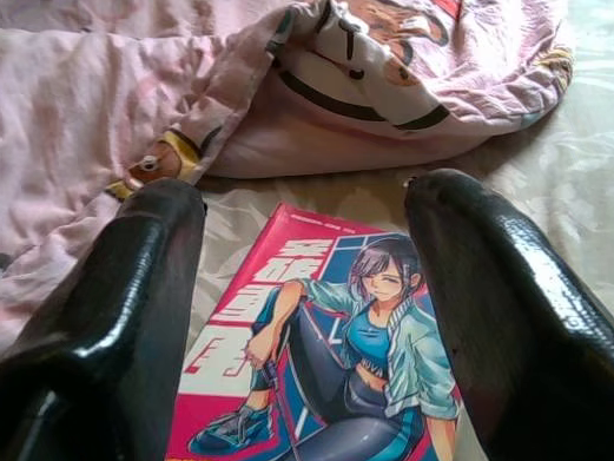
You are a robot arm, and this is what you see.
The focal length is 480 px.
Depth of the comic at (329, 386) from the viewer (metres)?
0.251 metres.
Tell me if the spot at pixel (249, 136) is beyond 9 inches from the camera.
Yes.
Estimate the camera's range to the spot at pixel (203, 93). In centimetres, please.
36.3 centimetres.
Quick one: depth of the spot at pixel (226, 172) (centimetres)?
36.6 centimetres.
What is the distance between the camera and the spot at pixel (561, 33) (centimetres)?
51.6 centimetres.
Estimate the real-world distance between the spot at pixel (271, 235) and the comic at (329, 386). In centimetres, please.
11.8 centimetres.
